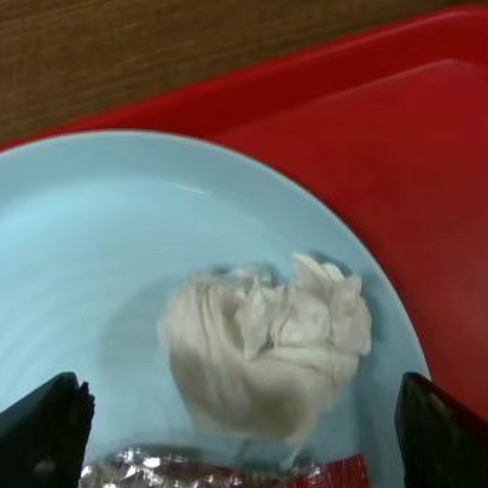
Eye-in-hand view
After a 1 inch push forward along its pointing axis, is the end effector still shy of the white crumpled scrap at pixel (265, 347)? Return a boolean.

True

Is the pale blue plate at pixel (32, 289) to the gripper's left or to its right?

Left

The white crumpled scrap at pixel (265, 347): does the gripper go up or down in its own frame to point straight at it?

Down

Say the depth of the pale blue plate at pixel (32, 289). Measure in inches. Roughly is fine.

6 inches

